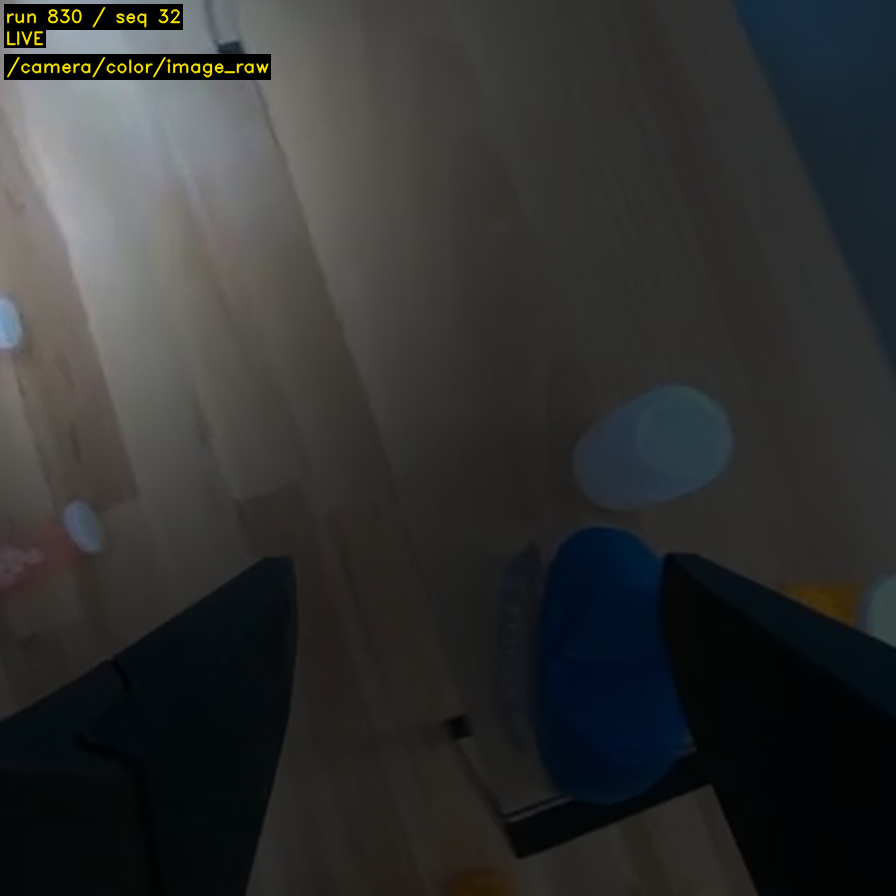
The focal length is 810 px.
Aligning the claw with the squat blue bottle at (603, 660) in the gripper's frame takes 3.4 cm right and 6.0 cm down.
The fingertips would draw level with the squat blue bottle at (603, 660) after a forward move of 6.8 cm.
